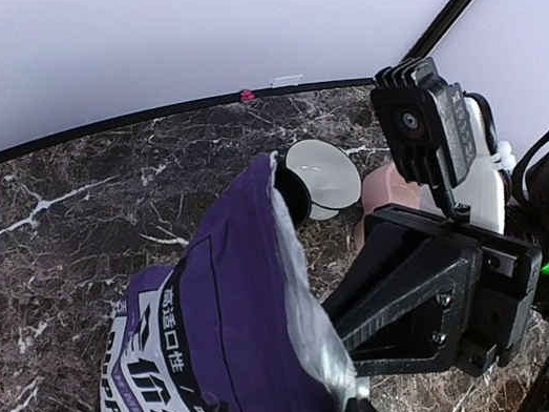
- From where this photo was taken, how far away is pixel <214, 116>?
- About 21.2 inches
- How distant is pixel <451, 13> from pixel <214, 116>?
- About 22.8 inches
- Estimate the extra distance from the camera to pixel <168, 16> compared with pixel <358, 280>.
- About 9.6 inches
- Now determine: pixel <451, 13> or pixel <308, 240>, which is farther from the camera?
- Pixel <451, 13>
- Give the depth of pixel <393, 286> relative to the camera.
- About 5.5 inches
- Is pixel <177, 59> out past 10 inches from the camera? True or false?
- True
